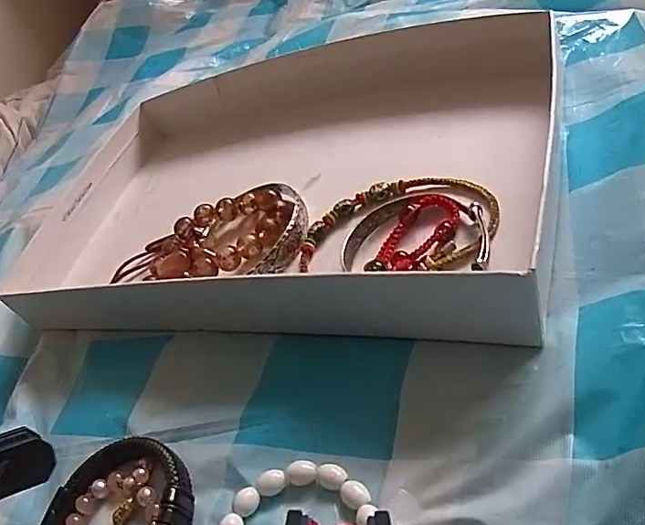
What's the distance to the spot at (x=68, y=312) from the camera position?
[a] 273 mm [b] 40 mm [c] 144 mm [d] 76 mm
a
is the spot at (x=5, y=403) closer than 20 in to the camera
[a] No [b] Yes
b
